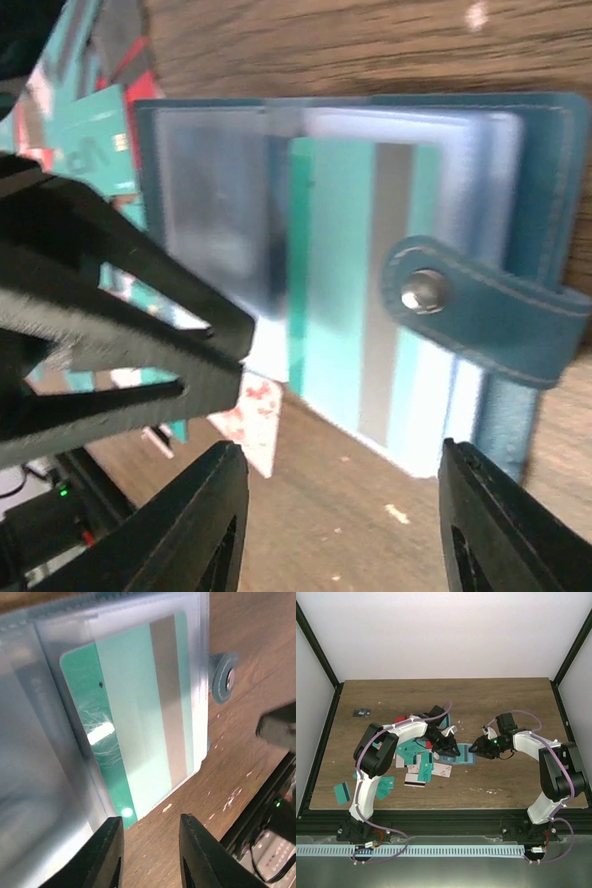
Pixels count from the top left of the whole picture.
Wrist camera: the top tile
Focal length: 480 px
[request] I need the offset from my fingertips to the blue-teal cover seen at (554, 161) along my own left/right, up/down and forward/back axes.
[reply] 1.7 in right, then 2.2 in up, then 1.2 in forward
